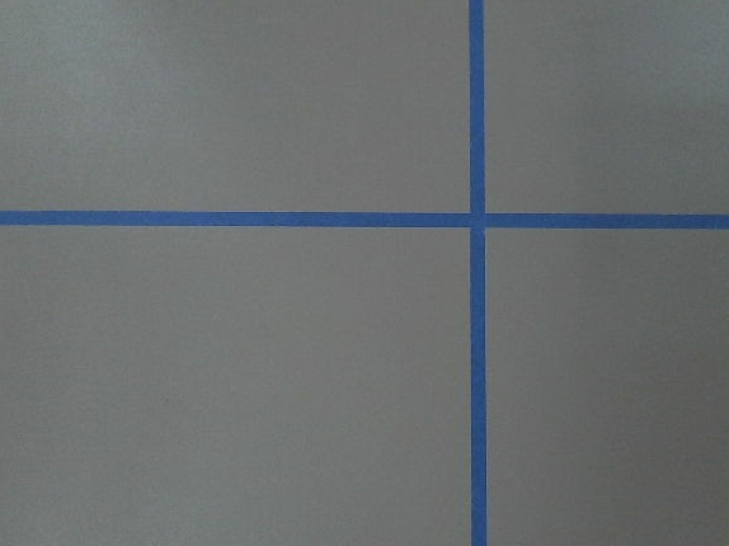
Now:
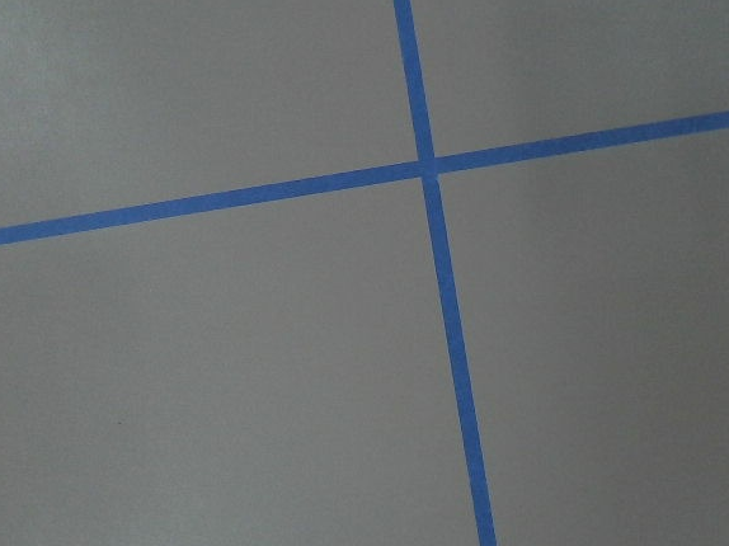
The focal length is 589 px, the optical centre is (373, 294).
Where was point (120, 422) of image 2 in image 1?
[166, 399]
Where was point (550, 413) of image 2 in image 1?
[553, 456]
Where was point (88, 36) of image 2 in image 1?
[201, 59]
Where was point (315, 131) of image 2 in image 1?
[384, 172]
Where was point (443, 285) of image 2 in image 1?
[475, 325]
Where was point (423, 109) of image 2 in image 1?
[481, 169]
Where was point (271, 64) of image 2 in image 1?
[355, 109]
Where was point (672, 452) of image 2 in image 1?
[658, 511]
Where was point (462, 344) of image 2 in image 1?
[483, 381]
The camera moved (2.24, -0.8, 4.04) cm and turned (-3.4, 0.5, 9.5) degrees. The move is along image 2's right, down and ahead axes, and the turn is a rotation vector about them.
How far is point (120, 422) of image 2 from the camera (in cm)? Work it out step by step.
In image 1: (166, 399)
Lens distortion: small
Without the rotation = (166, 399) rotated by (3.4, -0.5, -9.5) degrees = (180, 396)
Shift in x = 180 - 120 = 60 px
Pixels from centre = 180 - 373 = -193 px
Depth = (focal length * move right - pixels from centre * move ahead) / shift = (589 * 2.24 - (-193) * 4.04) / 60 = (1319.36 - (-779.72)) / 60 = 2099.08 / 60 = 35.0 cm
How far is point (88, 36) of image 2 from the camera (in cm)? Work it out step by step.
In image 1: (201, 59)
Lens distortion: small
Without the rotation = (201, 59) rotated by (3.4, -0.5, -9.5) degrees = (151, 50)
Shift in x = 151 - 88 = 63 px
Pixels from centre = 151 - 373 = -222 px
Depth = (focal length * move right - pixels from centre * move ahead) / shift = (589 * 2.24 - (-222) * 4.04) / 63 = (1319.36 - (-896.88)) / 63 = 2216.24 / 63 = 35.2 cm
